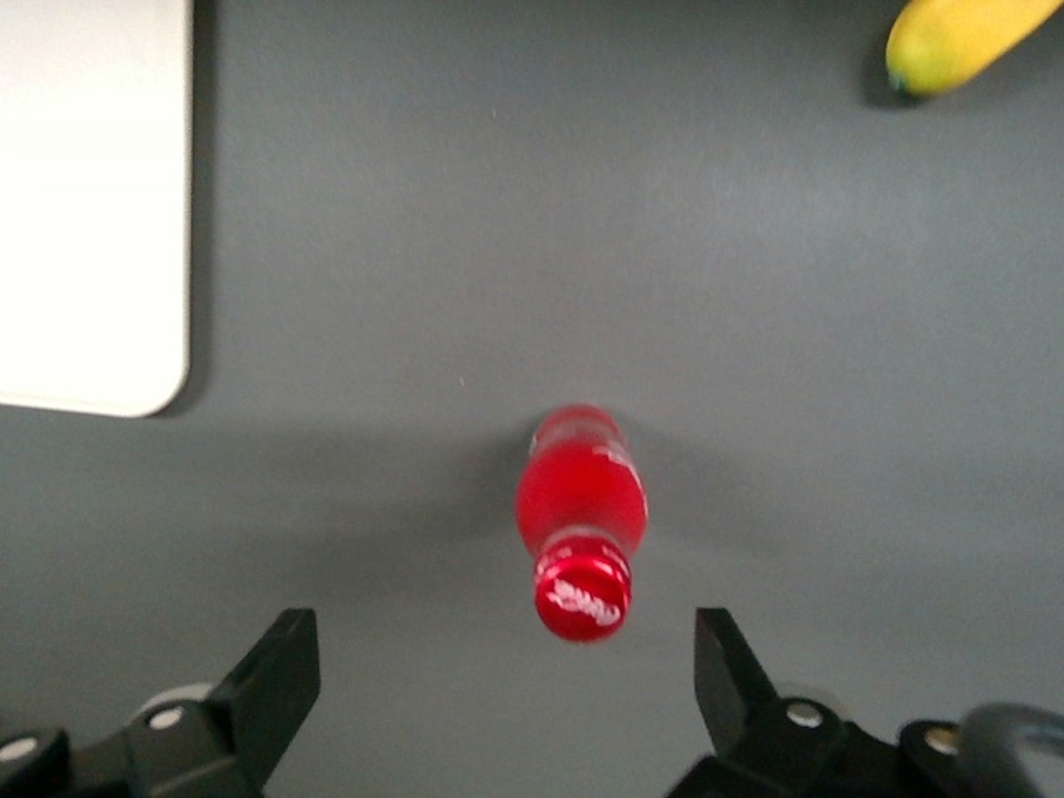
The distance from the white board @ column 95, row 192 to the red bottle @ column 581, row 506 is 32 cm.
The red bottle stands 19 cm high.
